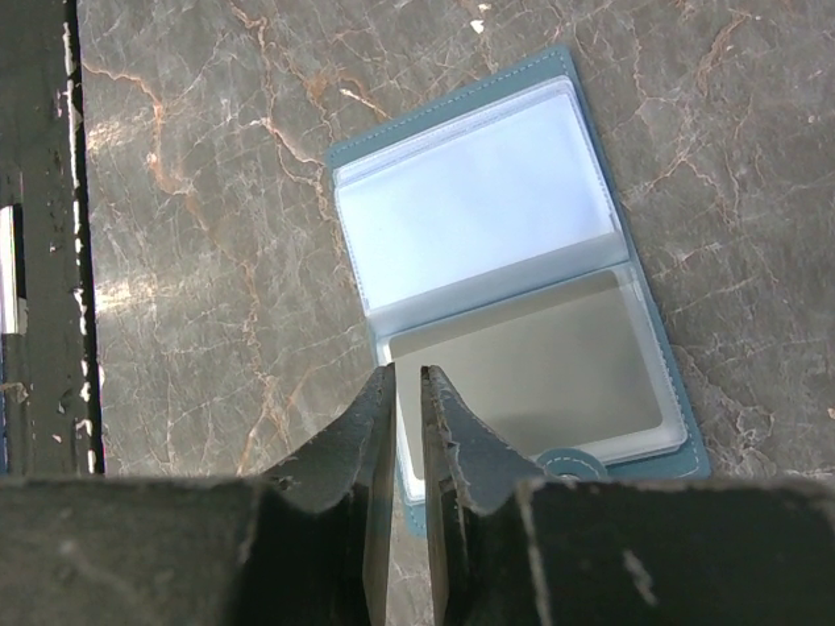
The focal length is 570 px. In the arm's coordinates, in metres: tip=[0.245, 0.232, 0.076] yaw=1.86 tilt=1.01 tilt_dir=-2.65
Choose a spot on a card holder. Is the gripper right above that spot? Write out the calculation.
Card holder: pixel (503, 290)
Spot straight below the gripper: (459, 373)
Offset right in the image: about 0.017 m
Offset up in the image: about 0.029 m
Image right, in the arm's axes = (cos(yaw), sin(yaw)) = (cos(1.86), sin(1.86)) = (-0.285, 0.958)
Image up, in the arm's axes = (-sin(yaw), cos(yaw)) = (-0.958, -0.285)
Move = offset right * image right + offset up * image up = 0.017 * (-0.285, 0.958) + 0.029 * (-0.958, -0.285) = (-0.033, 0.008) m
Target = tip + move = (0.245, 0.232) + (-0.033, 0.008) = (0.212, 0.240) m
Distance to move = sqrt((-0.033)^2 + 0.008^2) = 0.034 m
Lined up (within 0.02 m)? 0.034 >= 0.02, so no
